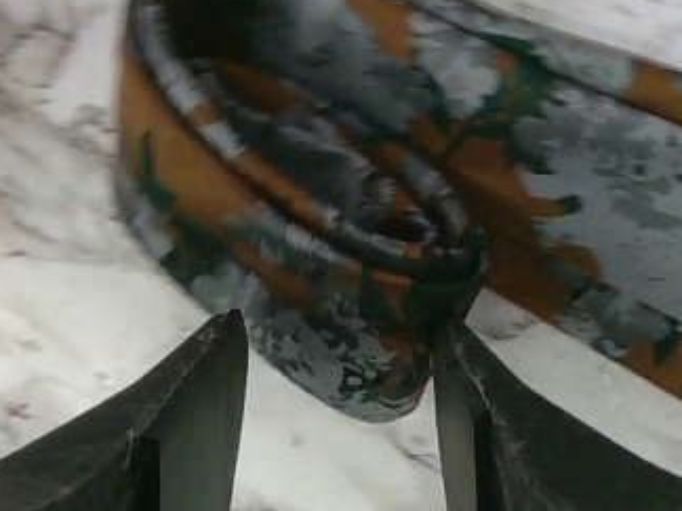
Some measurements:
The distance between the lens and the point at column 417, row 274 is 13.7cm.
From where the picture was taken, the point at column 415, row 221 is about 14.6cm away.
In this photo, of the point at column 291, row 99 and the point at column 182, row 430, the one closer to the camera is the point at column 182, row 430.
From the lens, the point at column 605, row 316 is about 15.8cm away.
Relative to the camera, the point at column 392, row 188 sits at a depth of 15.1cm.
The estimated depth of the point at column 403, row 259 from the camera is 13.7cm.
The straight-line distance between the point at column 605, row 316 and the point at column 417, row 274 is 4.5cm.
